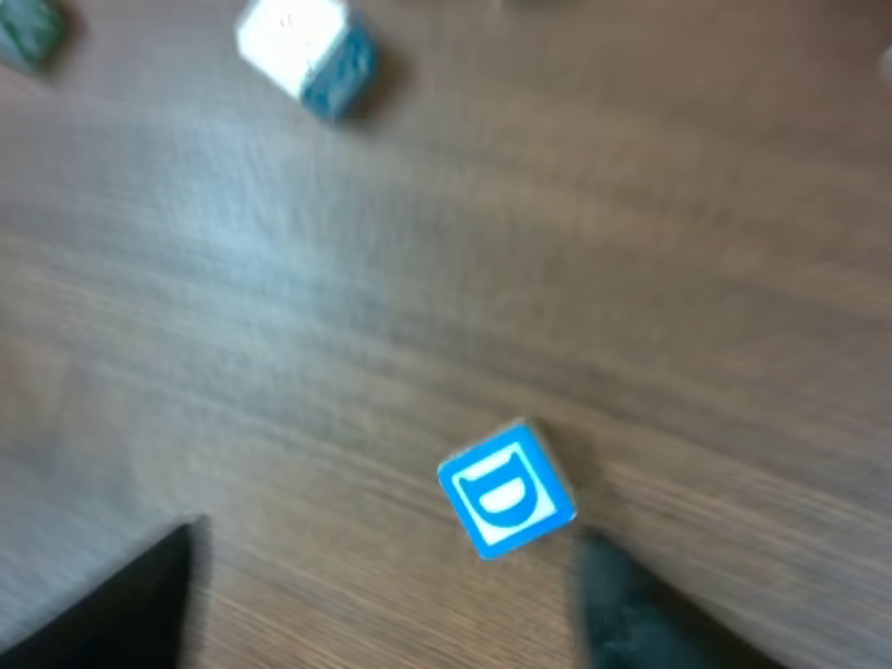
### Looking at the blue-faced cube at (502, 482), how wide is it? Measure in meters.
0.033 m

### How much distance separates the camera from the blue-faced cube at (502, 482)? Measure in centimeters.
17.9 cm

